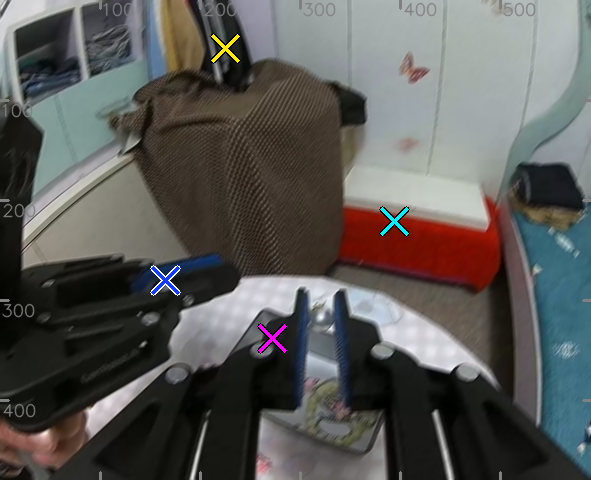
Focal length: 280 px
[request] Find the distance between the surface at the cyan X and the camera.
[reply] 100.7 cm
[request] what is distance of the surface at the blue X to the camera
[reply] 12.0 cm
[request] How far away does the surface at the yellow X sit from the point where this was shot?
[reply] 91.2 cm
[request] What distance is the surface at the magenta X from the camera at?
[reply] 8.6 cm
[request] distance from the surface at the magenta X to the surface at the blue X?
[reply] 6.5 cm
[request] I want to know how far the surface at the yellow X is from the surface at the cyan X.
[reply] 99.2 cm
